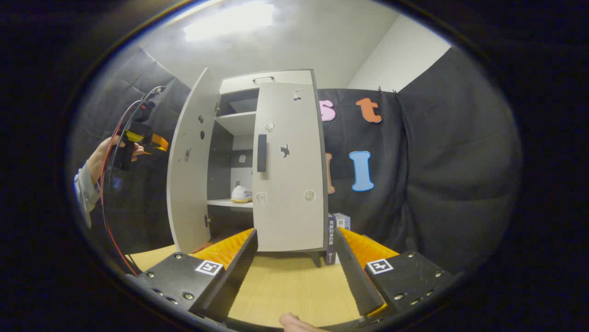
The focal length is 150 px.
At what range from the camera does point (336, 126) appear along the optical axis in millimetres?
996

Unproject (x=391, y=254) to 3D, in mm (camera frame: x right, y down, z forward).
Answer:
(73, 73, 75)

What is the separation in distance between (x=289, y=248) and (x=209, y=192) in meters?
0.439

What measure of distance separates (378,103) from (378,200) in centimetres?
88.7

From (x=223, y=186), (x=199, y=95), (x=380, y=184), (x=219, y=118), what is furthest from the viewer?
(x=380, y=184)

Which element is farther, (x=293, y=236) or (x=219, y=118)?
(x=219, y=118)

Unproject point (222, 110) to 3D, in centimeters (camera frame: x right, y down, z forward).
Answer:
(-39.0, -35.6, 65.5)

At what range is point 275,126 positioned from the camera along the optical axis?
1.723 ft

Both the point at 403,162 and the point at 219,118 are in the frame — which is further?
the point at 403,162

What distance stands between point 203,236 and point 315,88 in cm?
89.2

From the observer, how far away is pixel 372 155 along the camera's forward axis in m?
0.926

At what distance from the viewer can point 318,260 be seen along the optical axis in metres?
0.501

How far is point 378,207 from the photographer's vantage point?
0.886 m

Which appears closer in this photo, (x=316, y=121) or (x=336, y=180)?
(x=316, y=121)

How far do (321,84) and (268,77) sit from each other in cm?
188.6

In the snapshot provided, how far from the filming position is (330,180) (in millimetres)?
953

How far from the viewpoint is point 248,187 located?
2.702 ft

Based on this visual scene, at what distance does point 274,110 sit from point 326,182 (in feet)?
1.222

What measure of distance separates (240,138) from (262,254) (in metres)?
0.781

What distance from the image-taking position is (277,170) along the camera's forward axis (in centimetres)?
50.6

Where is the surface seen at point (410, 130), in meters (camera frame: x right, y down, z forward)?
(0.906, -0.350, 0.857)

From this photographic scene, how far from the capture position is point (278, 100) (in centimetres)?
54.4

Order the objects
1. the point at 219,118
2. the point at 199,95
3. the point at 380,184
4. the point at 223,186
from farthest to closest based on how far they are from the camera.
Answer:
the point at 380,184 → the point at 223,186 → the point at 219,118 → the point at 199,95
